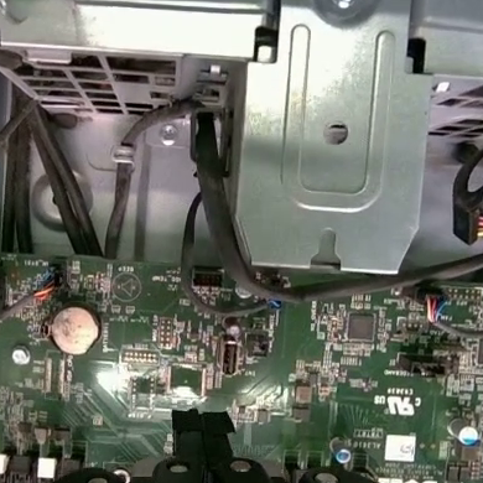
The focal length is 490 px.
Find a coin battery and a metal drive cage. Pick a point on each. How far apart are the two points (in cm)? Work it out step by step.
Coin battery: pixel (73, 330), depth ≈ 20.5 cm
Metal drive cage: pixel (333, 98), depth ≈ 12.5 cm
Gap across the image ≈ 11.1 cm
Depth gap = 20.5 − 12.5 = 8.0 cm
Distance = √(gap across the image² + depth gap²) = √(11.1² + 8.0²) = 13.7 cm
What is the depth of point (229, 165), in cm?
13.7
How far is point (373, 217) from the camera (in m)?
0.127
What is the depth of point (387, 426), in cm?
21.4
